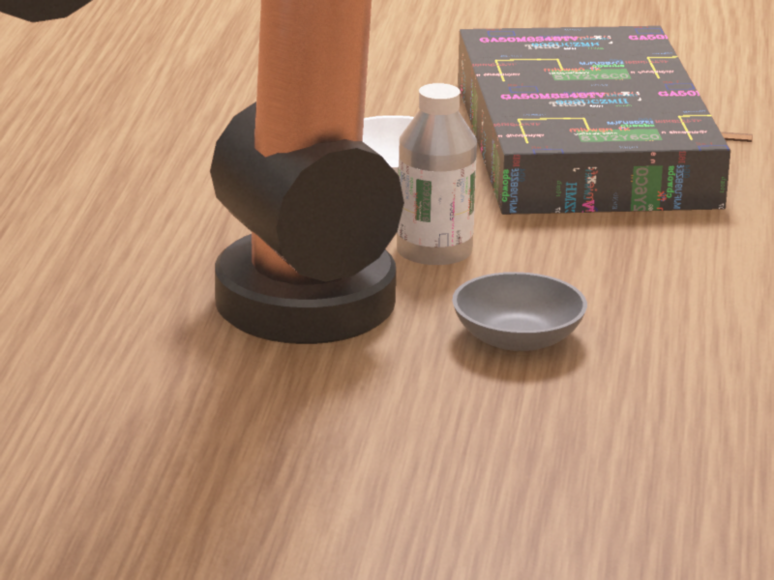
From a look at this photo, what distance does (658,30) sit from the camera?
216.5 centimetres

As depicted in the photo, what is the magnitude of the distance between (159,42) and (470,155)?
0.526m

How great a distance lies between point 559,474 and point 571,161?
1.325 ft

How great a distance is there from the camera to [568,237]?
1.902m

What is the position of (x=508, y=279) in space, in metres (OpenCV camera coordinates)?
(0.087, -0.007, 1.780)

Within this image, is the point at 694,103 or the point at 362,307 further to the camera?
the point at 694,103

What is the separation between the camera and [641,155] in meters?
1.925

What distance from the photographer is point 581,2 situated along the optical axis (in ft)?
7.802

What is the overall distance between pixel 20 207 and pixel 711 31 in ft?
2.374

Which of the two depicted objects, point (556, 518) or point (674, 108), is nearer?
point (556, 518)

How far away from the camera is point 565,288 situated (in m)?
1.766

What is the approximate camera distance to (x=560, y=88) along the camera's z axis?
6.686 ft

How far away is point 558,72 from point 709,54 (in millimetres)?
245

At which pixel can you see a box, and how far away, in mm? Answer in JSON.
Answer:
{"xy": [590, 121], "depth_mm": 1976}

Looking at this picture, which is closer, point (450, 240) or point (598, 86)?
point (450, 240)

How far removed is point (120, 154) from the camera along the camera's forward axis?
6.656ft

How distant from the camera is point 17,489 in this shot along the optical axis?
61.14 inches

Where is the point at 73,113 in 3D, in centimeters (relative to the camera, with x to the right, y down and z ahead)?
(-26.7, -15.0, 210.4)
